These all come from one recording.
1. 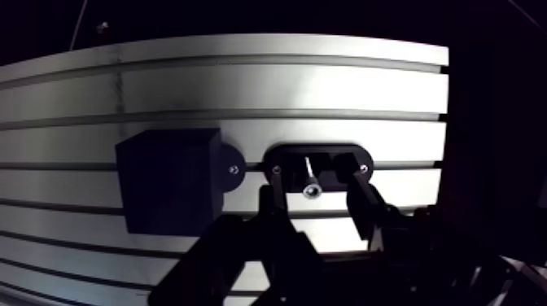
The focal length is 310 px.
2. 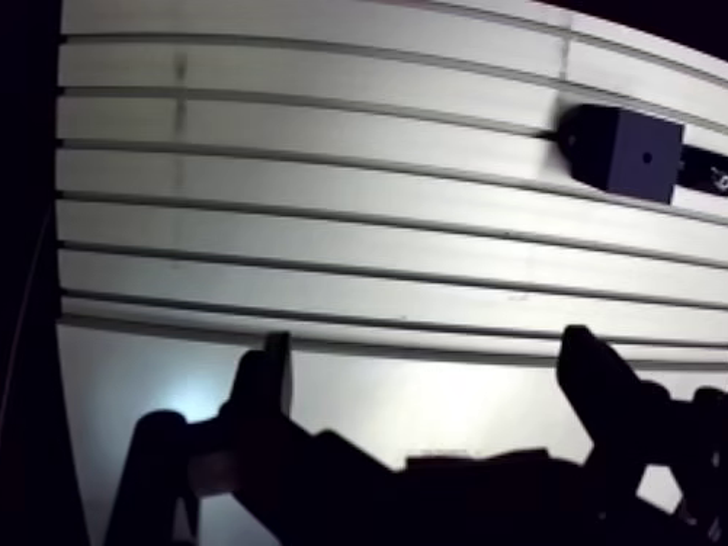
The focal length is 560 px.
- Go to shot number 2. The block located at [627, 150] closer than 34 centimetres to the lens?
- No
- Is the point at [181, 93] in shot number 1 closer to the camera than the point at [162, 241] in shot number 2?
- Yes
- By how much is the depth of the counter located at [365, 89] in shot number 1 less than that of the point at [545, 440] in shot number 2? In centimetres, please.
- 31.7 centimetres
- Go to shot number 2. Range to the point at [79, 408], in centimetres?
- 52.7 centimetres
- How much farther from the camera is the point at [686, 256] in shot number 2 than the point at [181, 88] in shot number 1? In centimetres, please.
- 27.2 centimetres
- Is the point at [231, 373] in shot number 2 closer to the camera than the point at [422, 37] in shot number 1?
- No
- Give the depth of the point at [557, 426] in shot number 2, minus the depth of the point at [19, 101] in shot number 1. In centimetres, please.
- 31.1 centimetres
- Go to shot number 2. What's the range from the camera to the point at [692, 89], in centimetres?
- 48.8 centimetres
